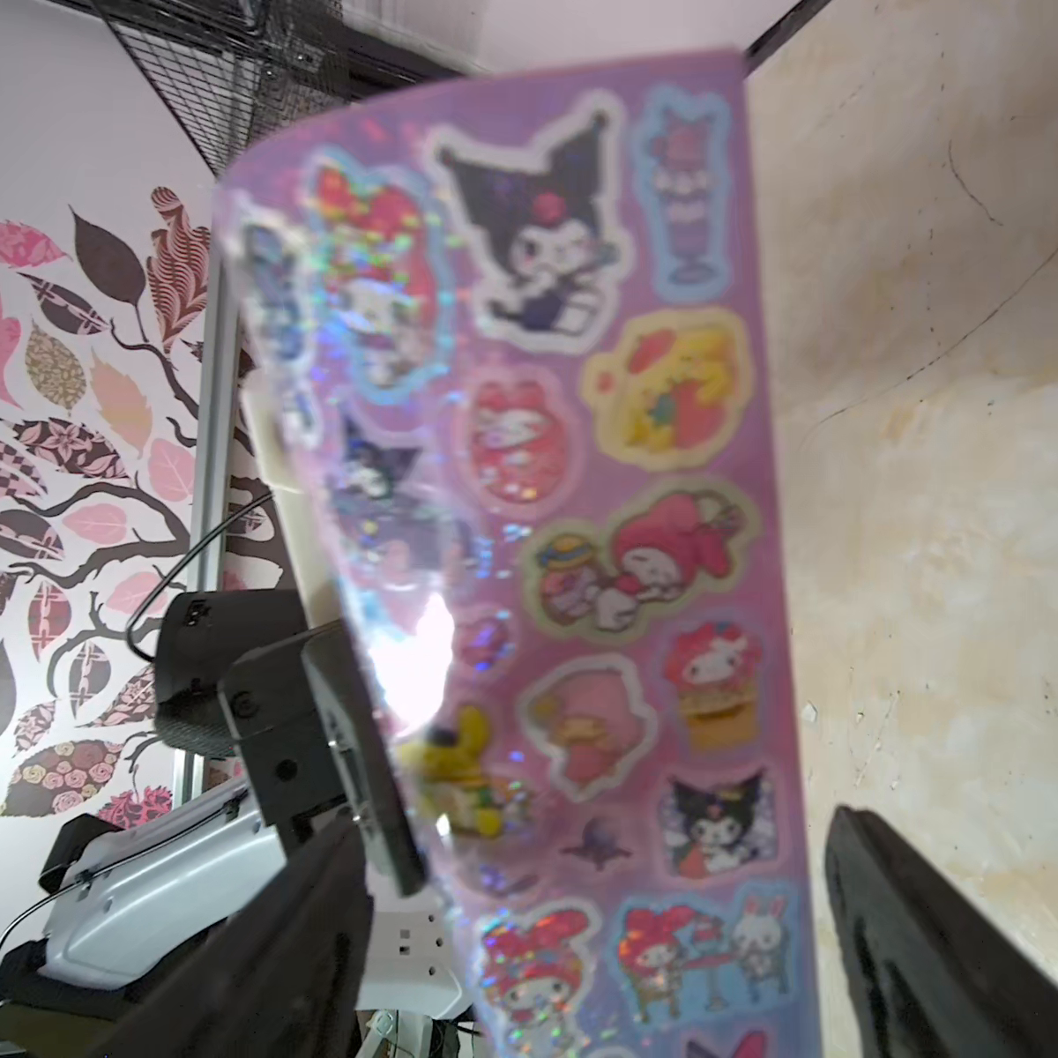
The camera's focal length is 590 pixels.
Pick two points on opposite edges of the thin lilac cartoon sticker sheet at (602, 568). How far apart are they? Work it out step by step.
Actual size ≈ 5.6 cm
Endpoints: (343, 590), (780, 554)
Size in the image = √((780 − 343)² + (590 − 554)²) = 438 px
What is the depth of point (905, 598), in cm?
30.5
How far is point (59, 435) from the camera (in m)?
0.63
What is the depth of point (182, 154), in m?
0.63
